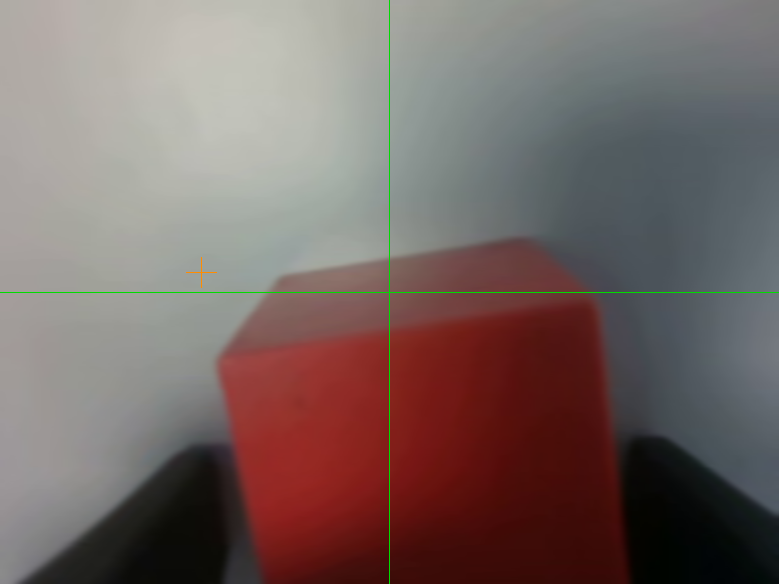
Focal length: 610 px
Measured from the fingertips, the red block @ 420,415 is four centimetres away.
